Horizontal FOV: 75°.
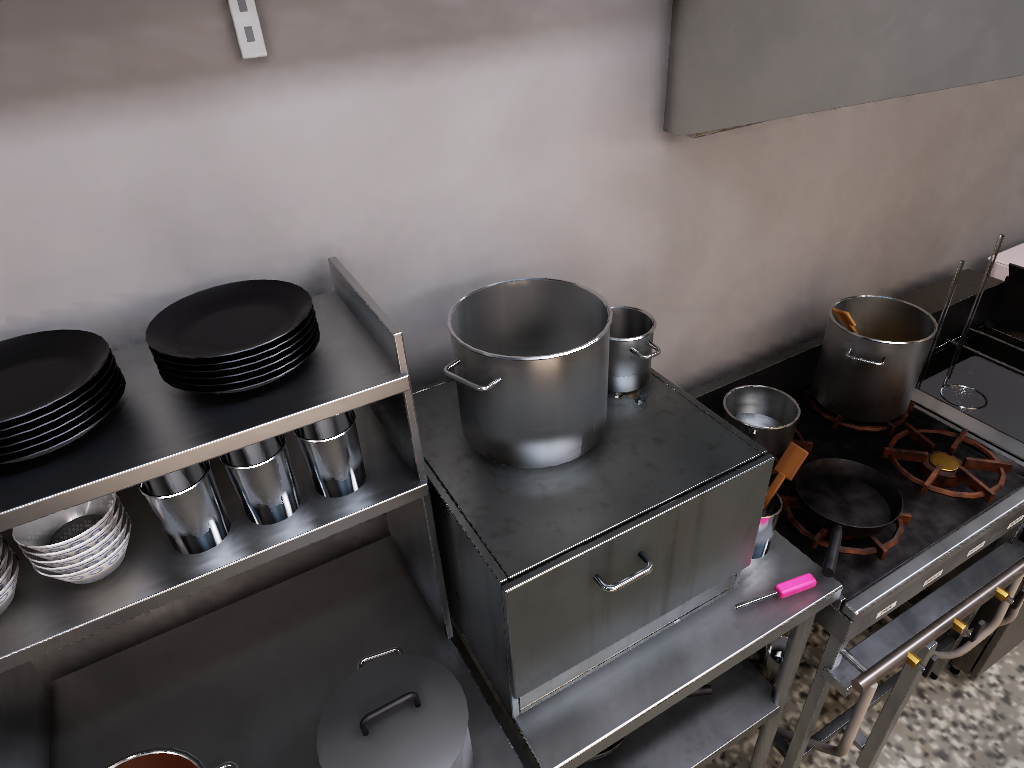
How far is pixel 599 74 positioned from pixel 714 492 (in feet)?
2.450

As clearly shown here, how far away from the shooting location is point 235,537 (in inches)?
36.14

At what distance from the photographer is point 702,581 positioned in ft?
3.710

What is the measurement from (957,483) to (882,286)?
68.7 centimetres

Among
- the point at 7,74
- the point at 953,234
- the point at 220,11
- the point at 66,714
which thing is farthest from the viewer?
the point at 953,234

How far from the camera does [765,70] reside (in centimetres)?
105.4

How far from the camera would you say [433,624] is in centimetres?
124.5

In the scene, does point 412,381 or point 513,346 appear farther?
point 412,381

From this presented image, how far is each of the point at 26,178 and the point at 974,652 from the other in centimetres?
240.2

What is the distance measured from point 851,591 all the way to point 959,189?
51.70 inches

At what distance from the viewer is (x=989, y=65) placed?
2.574 feet

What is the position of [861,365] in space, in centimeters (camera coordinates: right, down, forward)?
(83.4, -4.4, 158.3)

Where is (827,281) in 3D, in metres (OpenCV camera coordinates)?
(0.869, -0.282, 1.828)

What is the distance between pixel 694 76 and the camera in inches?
46.73

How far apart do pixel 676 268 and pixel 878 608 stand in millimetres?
814

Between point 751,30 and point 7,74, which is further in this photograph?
point 751,30

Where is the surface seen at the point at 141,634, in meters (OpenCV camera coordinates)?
(-0.706, 0.477, 1.264)

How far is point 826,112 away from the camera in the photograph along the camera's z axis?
150.5 cm

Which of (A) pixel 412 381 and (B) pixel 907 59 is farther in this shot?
(A) pixel 412 381

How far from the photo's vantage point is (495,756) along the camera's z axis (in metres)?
1.042

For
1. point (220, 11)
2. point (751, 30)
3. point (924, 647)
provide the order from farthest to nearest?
point (924, 647) > point (751, 30) > point (220, 11)

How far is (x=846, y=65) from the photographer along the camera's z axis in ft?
3.072

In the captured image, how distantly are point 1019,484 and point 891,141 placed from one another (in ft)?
2.896
